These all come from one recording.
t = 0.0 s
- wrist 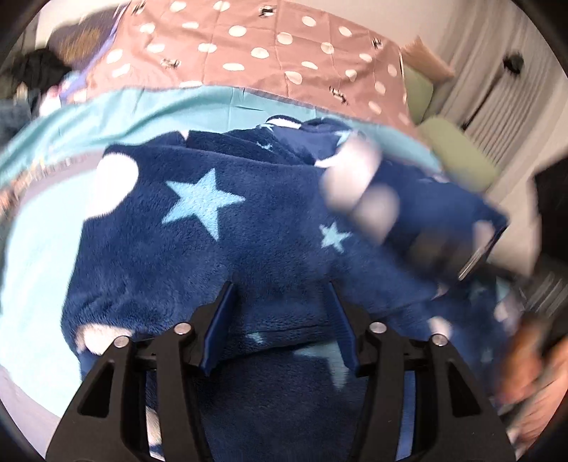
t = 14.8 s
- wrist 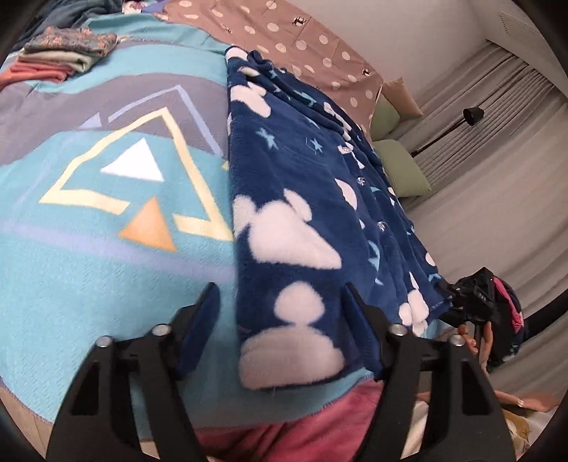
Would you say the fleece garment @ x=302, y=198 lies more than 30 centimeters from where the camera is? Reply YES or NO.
NO
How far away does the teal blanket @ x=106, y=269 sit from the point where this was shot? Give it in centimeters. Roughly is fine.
7 centimeters
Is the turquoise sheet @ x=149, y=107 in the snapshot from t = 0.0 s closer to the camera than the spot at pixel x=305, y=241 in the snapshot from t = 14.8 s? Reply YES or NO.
NO
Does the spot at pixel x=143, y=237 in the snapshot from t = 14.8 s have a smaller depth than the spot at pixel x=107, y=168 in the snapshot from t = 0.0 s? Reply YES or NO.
YES
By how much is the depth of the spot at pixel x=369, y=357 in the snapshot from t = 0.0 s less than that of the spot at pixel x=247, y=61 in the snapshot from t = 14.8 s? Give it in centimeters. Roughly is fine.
20 centimeters
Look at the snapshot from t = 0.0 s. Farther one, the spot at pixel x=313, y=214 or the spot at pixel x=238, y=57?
The spot at pixel x=238, y=57
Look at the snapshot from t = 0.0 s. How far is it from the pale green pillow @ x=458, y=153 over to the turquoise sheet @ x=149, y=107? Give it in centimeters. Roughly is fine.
126 centimeters
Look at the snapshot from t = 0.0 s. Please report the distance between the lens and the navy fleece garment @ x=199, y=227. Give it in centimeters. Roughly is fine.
12 centimeters
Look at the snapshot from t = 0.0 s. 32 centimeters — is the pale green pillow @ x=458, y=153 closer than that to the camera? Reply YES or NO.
NO
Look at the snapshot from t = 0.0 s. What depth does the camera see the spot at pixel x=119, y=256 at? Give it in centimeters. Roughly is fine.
9 centimeters
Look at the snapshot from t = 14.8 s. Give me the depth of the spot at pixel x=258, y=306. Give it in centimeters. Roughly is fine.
10 centimeters
